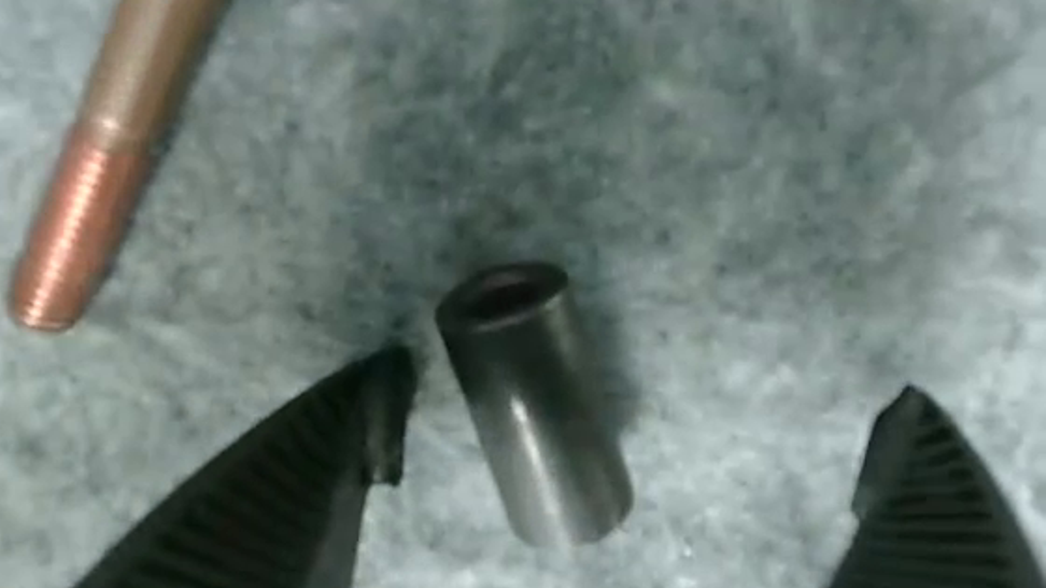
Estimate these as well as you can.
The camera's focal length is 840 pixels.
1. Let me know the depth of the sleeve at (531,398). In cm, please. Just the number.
9.8
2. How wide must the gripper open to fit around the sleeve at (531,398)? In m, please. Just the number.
0.015
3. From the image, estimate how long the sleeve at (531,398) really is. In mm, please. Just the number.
36
